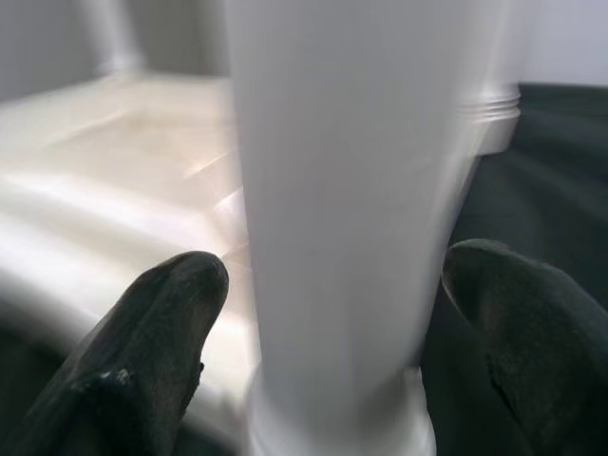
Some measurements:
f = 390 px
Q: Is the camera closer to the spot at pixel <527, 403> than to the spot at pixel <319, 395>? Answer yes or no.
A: Yes.
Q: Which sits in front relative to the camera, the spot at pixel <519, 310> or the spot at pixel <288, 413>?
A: The spot at pixel <519, 310>.
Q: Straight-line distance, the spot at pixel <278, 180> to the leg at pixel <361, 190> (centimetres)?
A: 1.5 cm.
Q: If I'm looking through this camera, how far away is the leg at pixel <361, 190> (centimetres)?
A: 6.9 cm.
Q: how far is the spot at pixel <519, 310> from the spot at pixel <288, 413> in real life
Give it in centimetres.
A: 6.0 cm.
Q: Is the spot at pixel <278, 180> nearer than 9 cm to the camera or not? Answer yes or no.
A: Yes.
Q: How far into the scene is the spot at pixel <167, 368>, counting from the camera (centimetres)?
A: 6.4 cm.
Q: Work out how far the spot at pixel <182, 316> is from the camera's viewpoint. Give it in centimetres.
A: 7.1 cm.
